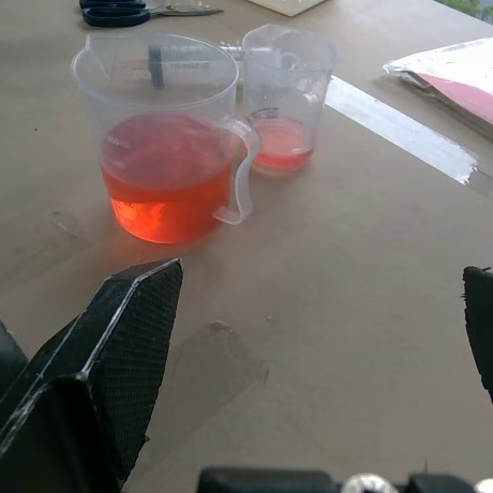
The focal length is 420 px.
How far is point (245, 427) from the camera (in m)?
0.204
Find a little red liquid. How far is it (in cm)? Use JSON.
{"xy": [281, 154], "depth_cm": 34.0}
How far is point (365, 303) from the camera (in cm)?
26.0
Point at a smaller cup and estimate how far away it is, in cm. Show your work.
Position in the image: (283, 96)
Edges: (289, 28), (289, 173)
Apparent span = 173 - 28 = 145 px
Physical span ~ 11.0 cm
Depth = focal length * physical span / apparent span = 420 * 11.0 / 145 = 31.9 cm
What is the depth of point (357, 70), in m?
0.483
